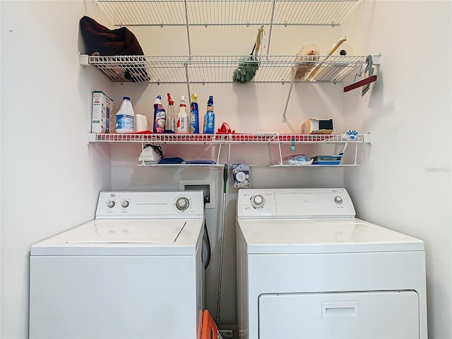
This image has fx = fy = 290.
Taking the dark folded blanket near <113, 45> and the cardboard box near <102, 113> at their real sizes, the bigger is the dark folded blanket.
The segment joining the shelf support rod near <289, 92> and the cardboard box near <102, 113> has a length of 3.4 ft.
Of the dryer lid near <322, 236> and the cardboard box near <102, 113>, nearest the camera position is the dryer lid.
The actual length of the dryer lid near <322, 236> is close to 2.5 ft.
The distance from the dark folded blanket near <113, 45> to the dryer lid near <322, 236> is 4.4 ft.
